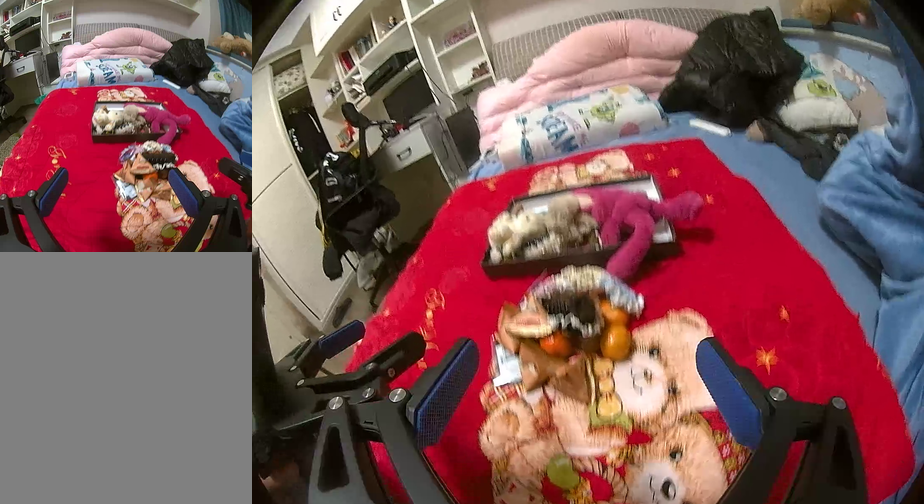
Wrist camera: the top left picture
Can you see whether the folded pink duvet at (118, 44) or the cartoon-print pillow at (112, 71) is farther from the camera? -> folded pink duvet
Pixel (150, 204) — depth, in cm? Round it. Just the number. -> 22
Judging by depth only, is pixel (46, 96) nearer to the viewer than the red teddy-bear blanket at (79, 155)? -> no
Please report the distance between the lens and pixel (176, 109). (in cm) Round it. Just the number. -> 58
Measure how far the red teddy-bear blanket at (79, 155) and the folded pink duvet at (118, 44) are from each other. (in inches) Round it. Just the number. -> 44
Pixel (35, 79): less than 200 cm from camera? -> yes
